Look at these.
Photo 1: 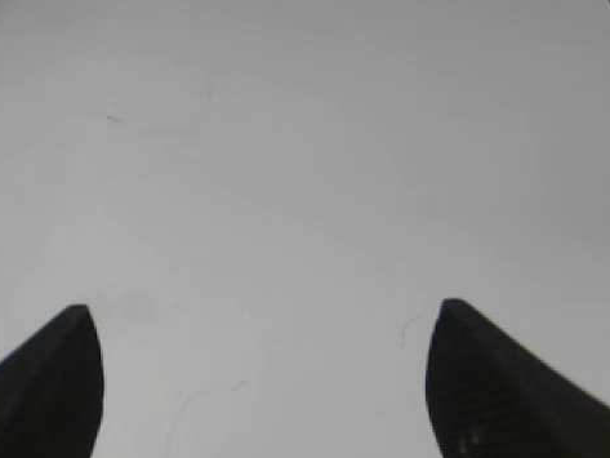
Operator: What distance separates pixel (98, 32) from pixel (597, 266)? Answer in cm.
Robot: 41.1
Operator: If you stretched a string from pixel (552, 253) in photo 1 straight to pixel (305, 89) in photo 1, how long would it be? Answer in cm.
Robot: 21.2
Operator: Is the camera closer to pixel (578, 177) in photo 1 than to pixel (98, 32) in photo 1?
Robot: yes
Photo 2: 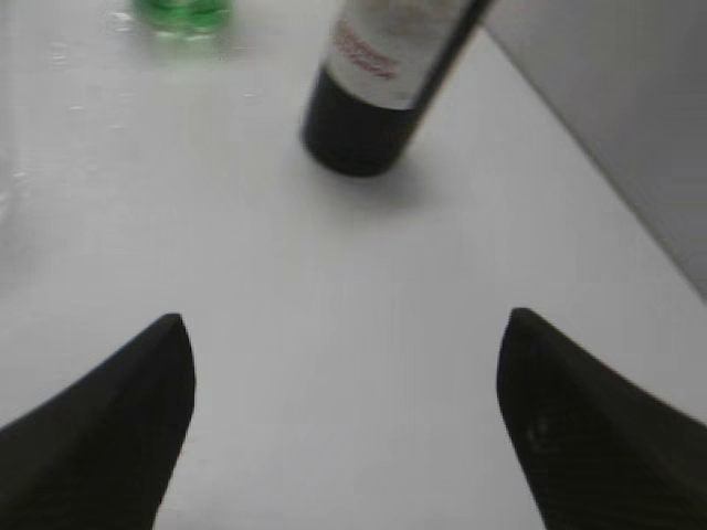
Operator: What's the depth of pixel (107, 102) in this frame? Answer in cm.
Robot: 27.3
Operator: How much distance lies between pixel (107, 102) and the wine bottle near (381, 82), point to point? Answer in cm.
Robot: 13.8
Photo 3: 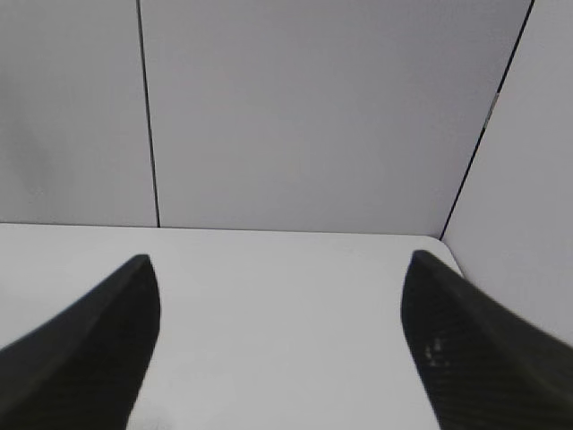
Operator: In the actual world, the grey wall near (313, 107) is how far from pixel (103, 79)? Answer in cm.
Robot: 23.2
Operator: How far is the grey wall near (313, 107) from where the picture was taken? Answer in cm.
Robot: 50.5
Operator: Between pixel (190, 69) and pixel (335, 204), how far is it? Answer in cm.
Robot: 24.8
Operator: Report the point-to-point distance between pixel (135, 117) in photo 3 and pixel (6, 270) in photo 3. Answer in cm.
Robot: 22.6
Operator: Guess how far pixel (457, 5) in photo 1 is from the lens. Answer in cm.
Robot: 55.0
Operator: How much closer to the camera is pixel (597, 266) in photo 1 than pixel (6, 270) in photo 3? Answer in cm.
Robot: 10.5
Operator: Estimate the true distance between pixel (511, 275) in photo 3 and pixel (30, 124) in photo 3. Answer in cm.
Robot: 56.0
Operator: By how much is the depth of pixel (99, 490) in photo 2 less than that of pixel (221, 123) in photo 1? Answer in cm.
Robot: 38.0
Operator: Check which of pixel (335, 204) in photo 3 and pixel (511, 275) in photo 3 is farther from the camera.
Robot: pixel (335, 204) in photo 3
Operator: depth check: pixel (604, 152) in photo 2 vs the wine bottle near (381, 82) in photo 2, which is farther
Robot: pixel (604, 152) in photo 2
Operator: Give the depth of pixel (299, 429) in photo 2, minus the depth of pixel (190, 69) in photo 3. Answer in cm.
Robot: -26.7
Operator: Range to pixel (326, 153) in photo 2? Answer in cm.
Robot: 28.1
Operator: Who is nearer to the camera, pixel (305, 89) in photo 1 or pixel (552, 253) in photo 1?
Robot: pixel (552, 253) in photo 1
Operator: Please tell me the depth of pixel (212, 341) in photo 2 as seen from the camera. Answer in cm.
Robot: 21.8
